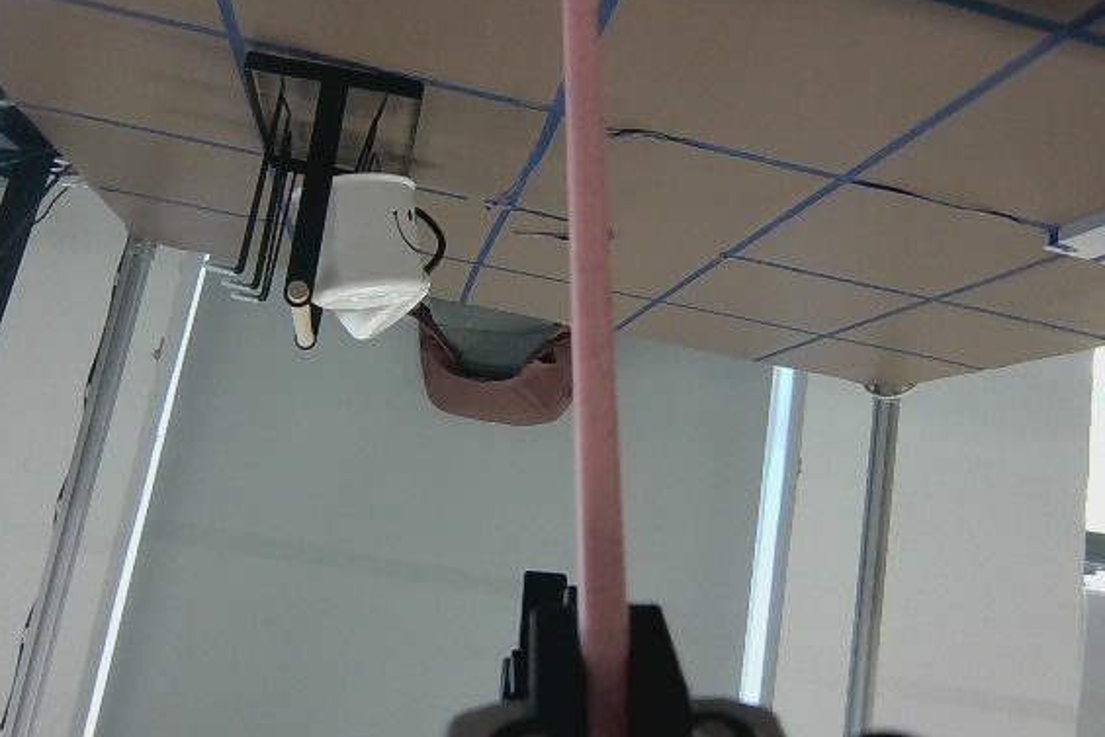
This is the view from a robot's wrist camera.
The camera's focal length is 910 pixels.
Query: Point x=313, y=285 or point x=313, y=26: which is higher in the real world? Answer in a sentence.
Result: It's point x=313, y=285.
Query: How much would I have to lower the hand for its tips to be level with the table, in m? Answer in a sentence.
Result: I'd estimate 0.324 m.
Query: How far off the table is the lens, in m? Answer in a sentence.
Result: The camera is at 0.301 m.
